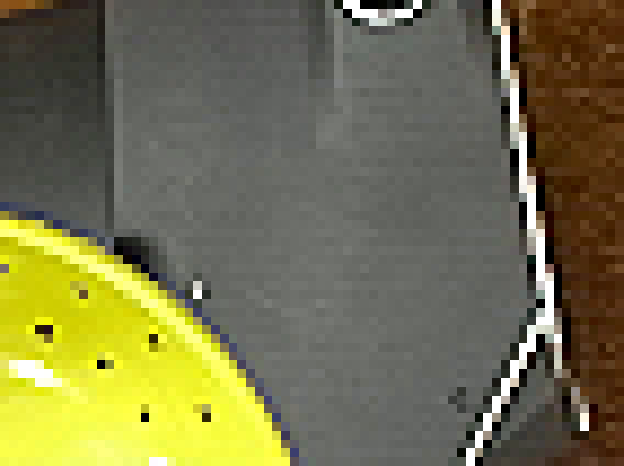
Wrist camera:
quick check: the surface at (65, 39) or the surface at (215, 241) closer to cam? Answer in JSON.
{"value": "surface at (215, 241)"}
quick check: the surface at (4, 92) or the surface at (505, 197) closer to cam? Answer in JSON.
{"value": "surface at (505, 197)"}
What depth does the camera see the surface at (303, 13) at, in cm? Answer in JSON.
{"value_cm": 45.7}
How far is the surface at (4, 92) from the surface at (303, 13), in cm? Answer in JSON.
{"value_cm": 23.1}
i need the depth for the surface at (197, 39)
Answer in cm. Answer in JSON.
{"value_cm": 47.0}
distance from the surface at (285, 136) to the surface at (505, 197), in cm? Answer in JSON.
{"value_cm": 11.9}
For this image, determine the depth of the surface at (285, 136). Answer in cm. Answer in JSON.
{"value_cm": 44.9}
